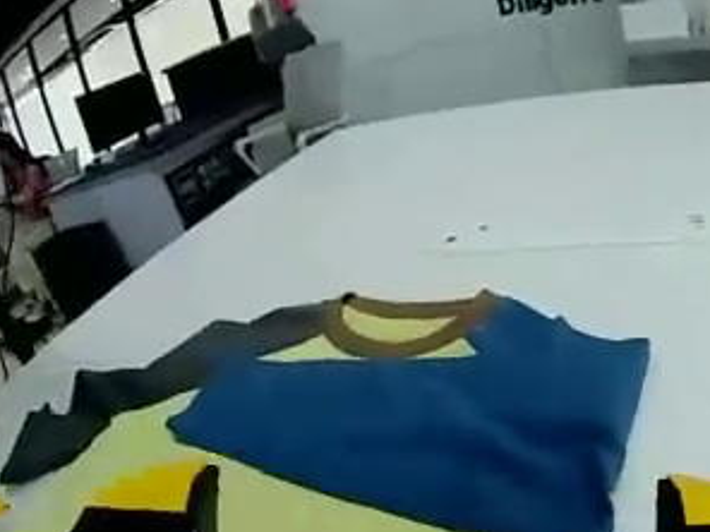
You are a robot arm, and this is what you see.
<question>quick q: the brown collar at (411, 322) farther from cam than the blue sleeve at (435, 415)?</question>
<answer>yes</answer>
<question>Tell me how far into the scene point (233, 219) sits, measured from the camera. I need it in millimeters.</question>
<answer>773mm</answer>
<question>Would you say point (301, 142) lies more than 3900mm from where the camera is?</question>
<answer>no</answer>
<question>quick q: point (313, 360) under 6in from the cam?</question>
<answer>no</answer>
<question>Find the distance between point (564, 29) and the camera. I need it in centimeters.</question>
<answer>218.2cm</answer>
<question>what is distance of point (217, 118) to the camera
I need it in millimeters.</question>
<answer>2540mm</answer>
